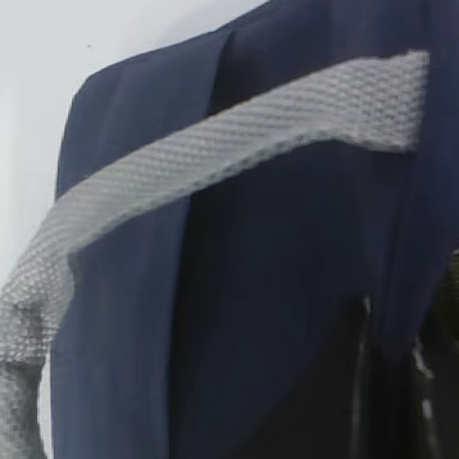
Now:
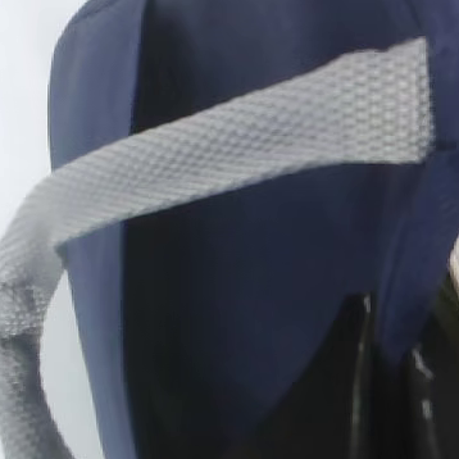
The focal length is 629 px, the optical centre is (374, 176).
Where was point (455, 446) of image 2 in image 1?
on the gripper
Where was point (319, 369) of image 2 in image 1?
on the gripper
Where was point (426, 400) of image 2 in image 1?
on the gripper
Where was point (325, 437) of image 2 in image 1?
on the gripper
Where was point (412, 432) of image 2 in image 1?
on the gripper
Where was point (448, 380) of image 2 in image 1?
on the gripper
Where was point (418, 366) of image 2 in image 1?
on the gripper
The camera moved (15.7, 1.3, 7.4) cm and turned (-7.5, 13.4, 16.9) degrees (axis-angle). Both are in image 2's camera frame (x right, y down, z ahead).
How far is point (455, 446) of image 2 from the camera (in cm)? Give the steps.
Same point in image 1: it moves with the camera, so can't triangulate
Estimated depth ≈ 7.1 cm
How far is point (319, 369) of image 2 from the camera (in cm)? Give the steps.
Same point in image 1: it moves with the camera, so can't triangulate
Estimated depth ≈ 8.9 cm
